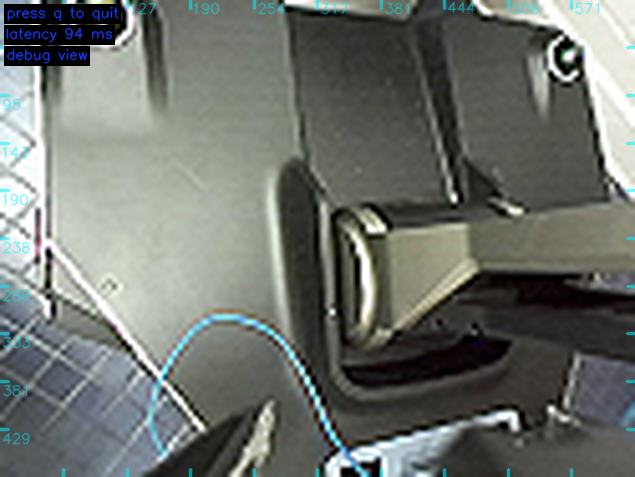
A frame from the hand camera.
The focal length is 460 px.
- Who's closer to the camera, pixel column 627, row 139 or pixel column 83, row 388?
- Pixel column 83, row 388.
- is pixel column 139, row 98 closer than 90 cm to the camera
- Yes.
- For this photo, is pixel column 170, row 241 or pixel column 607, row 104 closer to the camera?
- Pixel column 170, row 241.
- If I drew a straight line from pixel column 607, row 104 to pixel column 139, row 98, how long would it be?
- 93.3 cm.
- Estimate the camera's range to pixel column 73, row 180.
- 36.9 cm.
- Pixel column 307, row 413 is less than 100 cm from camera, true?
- Yes.
